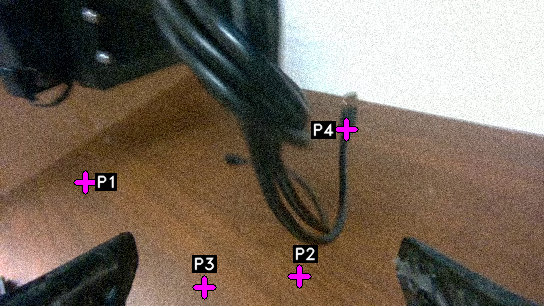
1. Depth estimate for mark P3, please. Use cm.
41.5 centimeters
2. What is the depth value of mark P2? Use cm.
39.3 centimeters
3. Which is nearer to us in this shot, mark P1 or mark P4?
mark P4
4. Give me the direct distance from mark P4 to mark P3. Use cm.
41.2 centimeters
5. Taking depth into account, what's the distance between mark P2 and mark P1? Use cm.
60.8 centimeters
